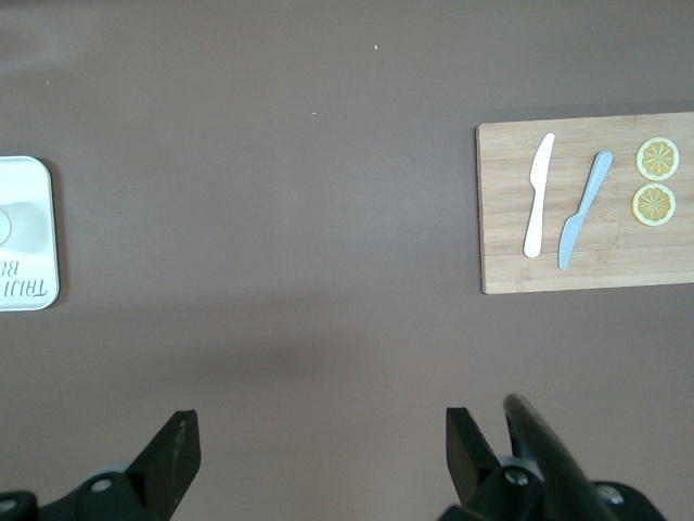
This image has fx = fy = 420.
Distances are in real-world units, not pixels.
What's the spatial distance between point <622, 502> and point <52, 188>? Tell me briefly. I get 72.8 cm.
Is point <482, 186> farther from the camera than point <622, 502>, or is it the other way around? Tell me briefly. The more distant is point <482, 186>.
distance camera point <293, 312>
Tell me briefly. 60.9 cm from the camera.
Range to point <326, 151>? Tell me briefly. I'd say 59.6 cm.
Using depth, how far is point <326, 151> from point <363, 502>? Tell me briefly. Roughly 51.9 cm in a straight line.
